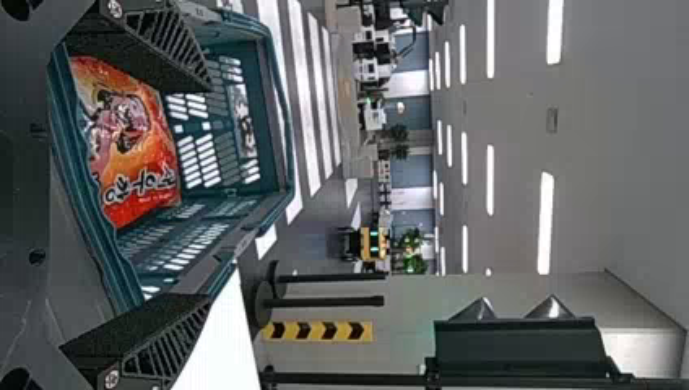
the spot at (504, 280) vs the spot at (662, 288) nearer - the spot at (662, 288)
the spot at (496, 202) vs the spot at (395, 280) nearer - the spot at (395, 280)
the spot at (358, 290) vs the spot at (200, 272) nearer - the spot at (200, 272)
the spot at (600, 221) camera depth - 9.6ft
